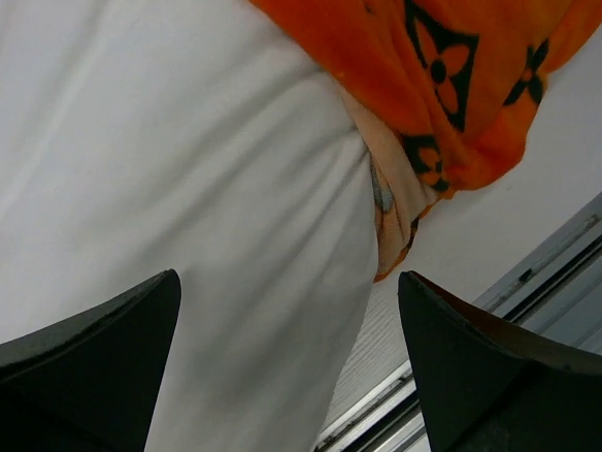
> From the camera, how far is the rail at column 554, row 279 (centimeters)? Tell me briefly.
The depth of the rail at column 554, row 279 is 37.3 cm.
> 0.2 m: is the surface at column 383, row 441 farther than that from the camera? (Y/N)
Y
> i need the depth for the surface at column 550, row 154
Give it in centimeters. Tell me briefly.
From the lens, the surface at column 550, row 154 is about 37.9 cm away.
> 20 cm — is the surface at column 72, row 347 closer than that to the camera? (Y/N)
Y
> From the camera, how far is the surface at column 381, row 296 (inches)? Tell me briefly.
The surface at column 381, row 296 sits 14.9 in from the camera.
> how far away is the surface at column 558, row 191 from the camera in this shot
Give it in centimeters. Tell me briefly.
From the lens, the surface at column 558, row 191 is about 37.6 cm away.
